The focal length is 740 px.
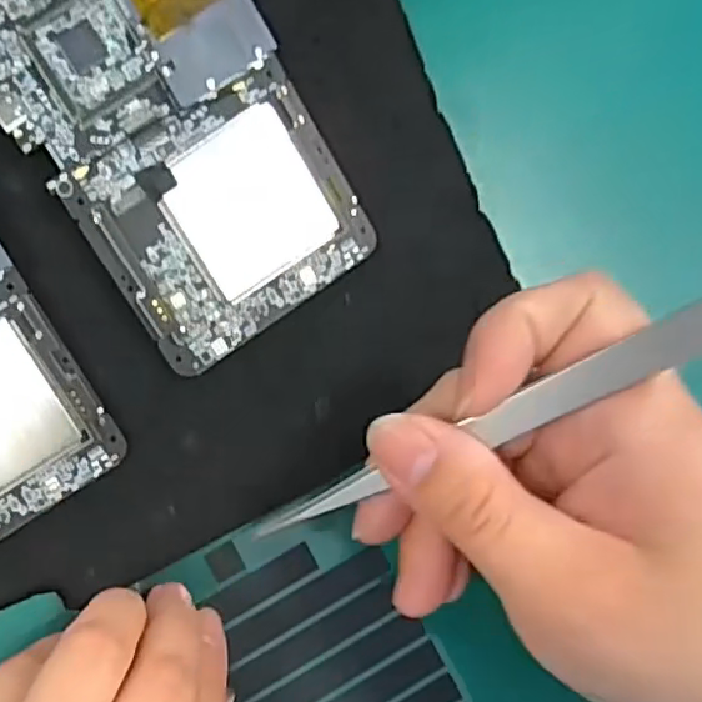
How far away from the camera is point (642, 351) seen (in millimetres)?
184

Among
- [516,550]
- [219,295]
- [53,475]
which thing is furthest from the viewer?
[219,295]

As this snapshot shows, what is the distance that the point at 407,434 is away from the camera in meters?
0.183

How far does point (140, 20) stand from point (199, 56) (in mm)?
18

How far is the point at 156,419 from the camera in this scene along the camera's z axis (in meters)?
0.212

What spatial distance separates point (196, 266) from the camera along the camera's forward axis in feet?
0.712

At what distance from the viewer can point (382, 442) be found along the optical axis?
18.5 cm

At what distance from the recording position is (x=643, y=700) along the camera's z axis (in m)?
0.180

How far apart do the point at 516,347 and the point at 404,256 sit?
68mm

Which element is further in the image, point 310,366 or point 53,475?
point 310,366

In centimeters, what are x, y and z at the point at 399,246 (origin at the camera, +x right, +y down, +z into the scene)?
(1.2, -2.9, 24.3)

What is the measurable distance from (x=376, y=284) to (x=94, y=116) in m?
0.095

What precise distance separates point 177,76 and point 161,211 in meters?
0.035

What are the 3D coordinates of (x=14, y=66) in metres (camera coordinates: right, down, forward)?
(-0.090, -0.074, 0.199)

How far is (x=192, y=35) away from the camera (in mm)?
214

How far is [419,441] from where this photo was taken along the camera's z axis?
0.601ft

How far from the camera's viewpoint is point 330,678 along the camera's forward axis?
22.6cm

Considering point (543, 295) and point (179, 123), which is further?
point (179, 123)

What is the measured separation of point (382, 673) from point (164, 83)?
0.188 m

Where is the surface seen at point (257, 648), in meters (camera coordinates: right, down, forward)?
(-0.028, 0.093, 0.216)

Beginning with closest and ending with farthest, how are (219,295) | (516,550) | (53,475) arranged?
(516,550)
(53,475)
(219,295)

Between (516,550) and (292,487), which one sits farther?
(292,487)

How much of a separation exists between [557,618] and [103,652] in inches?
4.16
